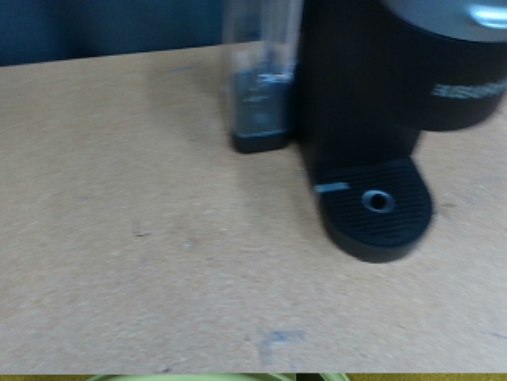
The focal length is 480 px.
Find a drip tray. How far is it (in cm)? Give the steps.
Pixel: (376, 207)
Edges: (324, 223), (430, 202)
Size in pixels = sqrt((430 - 324)^2 + (223 - 202)^2) = 108 px
Real size ≈ 11.5 cm
Depth = focal length * real size / size in pixels = 480 * 11.5 / 108 = 51.1 cm
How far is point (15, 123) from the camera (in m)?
0.61
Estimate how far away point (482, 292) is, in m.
0.49
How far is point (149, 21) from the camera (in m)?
0.68
